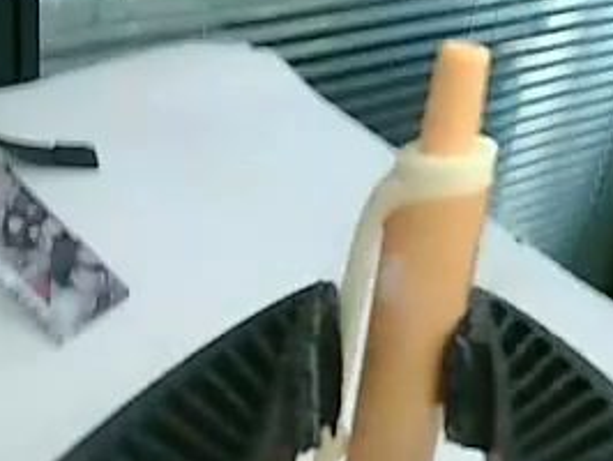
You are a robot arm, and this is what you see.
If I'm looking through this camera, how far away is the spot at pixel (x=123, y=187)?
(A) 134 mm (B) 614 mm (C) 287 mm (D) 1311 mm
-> B
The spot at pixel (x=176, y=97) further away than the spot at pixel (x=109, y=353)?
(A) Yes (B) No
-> A
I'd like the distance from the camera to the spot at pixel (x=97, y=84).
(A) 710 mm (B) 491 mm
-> A
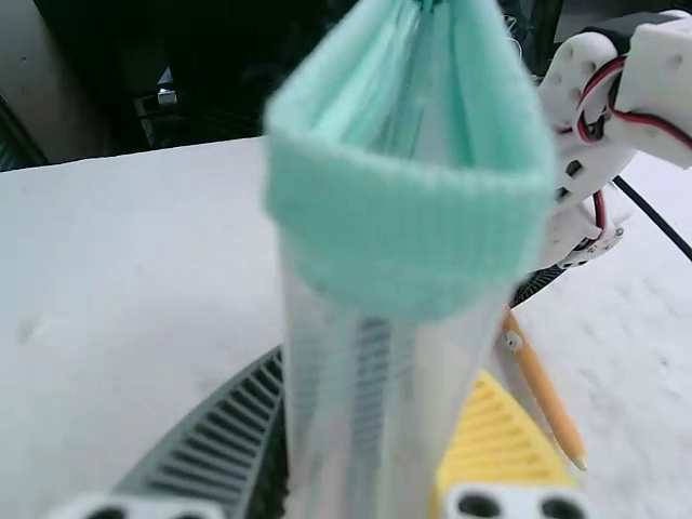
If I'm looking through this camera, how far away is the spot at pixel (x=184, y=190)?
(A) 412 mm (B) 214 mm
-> A
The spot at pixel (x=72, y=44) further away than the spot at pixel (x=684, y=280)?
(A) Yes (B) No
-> A
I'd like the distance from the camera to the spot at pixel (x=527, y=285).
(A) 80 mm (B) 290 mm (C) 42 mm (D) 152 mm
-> B
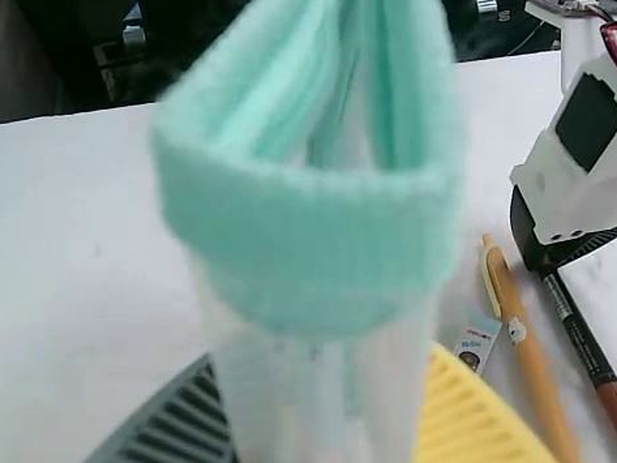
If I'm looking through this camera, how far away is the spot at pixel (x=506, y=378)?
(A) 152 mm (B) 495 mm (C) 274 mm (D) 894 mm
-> C
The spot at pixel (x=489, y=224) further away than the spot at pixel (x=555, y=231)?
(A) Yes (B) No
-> A
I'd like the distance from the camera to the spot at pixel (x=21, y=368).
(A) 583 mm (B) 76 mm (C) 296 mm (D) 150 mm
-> C
